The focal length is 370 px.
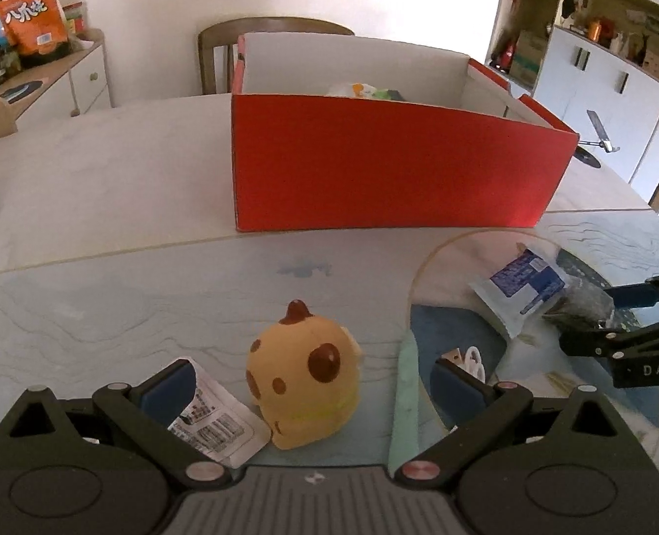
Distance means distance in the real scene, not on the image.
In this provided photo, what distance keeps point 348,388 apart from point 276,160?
15.3cm

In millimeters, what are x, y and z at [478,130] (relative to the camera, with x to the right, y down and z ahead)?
(103, -95, 227)

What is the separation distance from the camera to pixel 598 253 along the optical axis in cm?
31.4

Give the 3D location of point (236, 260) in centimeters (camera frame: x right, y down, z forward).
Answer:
(-6.4, -0.5, 24.9)

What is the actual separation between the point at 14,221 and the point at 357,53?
0.399 m

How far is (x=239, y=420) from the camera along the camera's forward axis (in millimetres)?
168

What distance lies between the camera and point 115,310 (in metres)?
0.206

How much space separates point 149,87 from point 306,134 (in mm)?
1010

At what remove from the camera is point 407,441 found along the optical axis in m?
0.165

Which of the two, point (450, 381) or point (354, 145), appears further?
point (354, 145)

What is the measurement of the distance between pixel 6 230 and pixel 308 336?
319 mm

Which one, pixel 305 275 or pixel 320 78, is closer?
pixel 305 275

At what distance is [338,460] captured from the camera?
164mm

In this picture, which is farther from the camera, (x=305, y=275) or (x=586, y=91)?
(x=586, y=91)

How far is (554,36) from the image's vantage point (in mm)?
1773

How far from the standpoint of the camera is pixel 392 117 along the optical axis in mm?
212

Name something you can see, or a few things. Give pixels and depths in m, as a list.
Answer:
- squishy toy (303, 380): 0.118 m
- red cardboard box (386, 169): 0.244 m
- printed white sachet (214, 424): 0.160 m

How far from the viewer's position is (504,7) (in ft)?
7.114
